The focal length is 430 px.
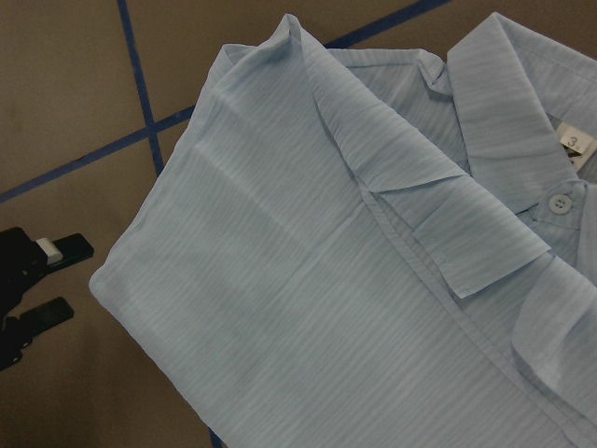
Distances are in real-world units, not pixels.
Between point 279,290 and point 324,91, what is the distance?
0.155m

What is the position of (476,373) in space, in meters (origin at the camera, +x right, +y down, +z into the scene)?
(0.117, 0.100, 0.285)

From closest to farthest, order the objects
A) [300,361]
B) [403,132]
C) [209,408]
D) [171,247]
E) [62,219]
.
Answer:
1. [403,132]
2. [300,361]
3. [209,408]
4. [171,247]
5. [62,219]

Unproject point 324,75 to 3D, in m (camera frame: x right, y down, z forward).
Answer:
(0.018, -0.108, 0.316)

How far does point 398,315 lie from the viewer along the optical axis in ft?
0.997

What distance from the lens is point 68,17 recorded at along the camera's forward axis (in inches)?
17.18

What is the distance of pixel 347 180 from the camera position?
32.4 centimetres

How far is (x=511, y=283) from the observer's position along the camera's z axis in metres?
0.273

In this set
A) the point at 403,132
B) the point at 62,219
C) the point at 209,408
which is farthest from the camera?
the point at 62,219

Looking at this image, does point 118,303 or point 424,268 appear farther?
point 118,303

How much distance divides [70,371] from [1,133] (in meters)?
0.269

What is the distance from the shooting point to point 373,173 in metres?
0.308

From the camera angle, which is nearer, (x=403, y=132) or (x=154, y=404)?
(x=403, y=132)

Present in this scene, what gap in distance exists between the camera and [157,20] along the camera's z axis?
0.392 m

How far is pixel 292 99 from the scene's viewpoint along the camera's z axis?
13.41 inches

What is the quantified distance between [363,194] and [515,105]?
0.112 meters

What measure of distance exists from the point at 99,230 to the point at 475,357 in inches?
13.49

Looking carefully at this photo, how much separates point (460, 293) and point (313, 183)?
132 millimetres

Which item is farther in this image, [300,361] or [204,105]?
[204,105]

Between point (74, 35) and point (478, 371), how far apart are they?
1.549 ft

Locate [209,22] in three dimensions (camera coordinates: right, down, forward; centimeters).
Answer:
(-7.8, -17.2, 37.1)

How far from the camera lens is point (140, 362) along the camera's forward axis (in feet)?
1.275

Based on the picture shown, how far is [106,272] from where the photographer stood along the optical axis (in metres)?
0.407
